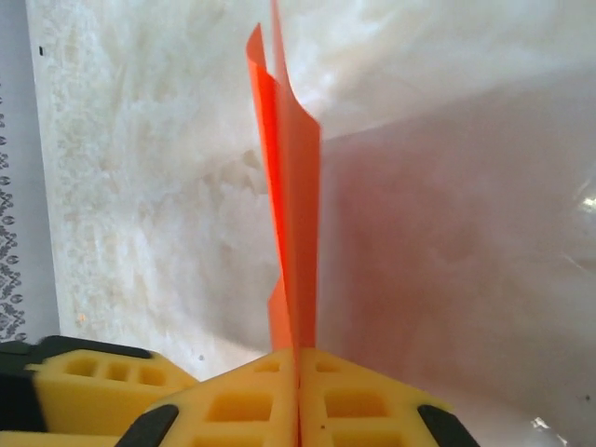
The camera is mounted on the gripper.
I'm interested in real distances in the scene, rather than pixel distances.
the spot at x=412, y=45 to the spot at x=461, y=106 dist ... 2.4 cm
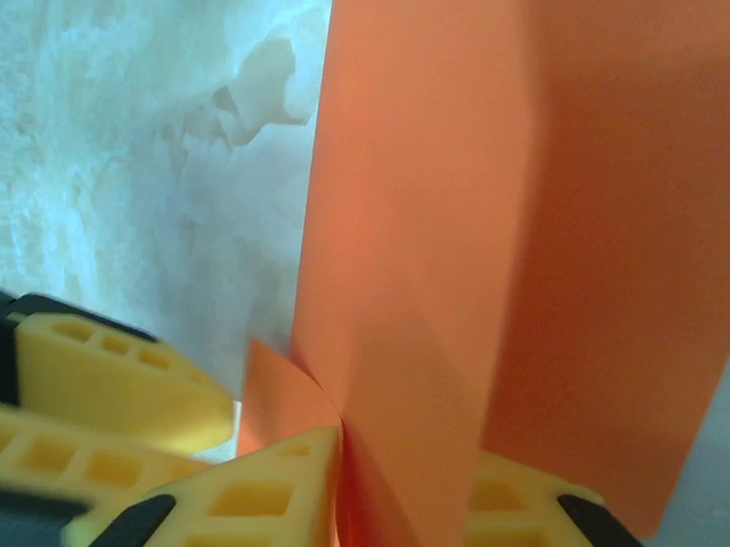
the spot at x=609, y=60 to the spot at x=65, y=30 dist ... 25.0 cm
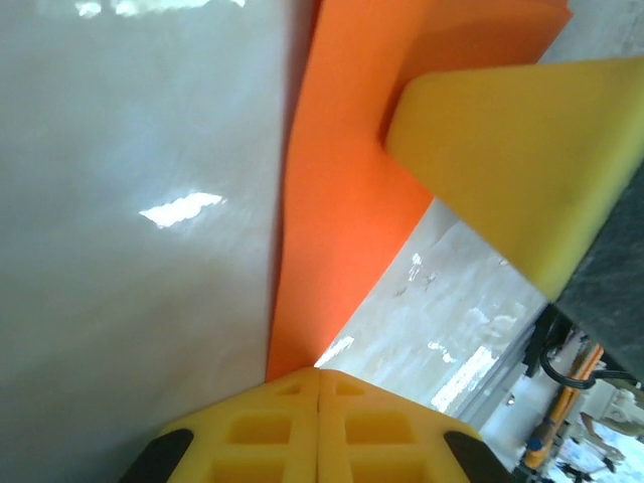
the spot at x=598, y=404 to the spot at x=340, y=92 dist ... 143.6 cm
